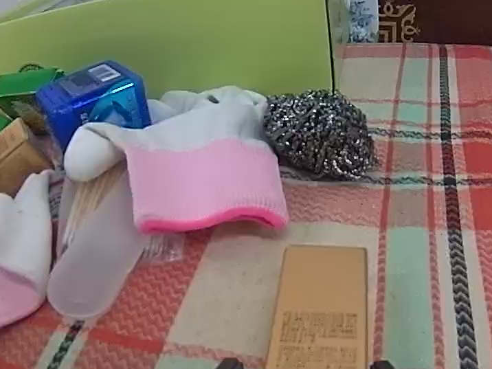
Q: If this image were split down the middle into two tiles, which tile would lack the gold carton located at [320, 345], left or right?
A: left
Q: Suppose a toy car drives from the light-green open box located at [165, 28] straight to the photo's left side. Does it have to cross the middle of the photo?
A: no
Q: Measured horizontally, which side edge of the photo is a shorter distance from the steel scourer: right or left?
A: right
